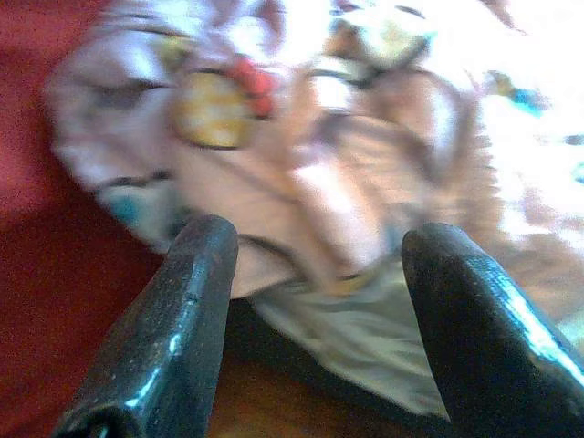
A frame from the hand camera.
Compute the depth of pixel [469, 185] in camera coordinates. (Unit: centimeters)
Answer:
It's roughly 29.0 centimeters from the lens.
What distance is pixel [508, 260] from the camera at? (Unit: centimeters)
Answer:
Approximately 27.7 centimeters.
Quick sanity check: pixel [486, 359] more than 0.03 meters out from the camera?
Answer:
Yes.
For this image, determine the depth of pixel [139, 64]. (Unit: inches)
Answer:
Pixel [139, 64] sits about 12.3 inches away.
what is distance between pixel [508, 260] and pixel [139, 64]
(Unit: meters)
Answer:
That's roughly 0.342 meters.
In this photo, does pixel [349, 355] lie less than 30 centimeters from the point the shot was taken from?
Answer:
No.
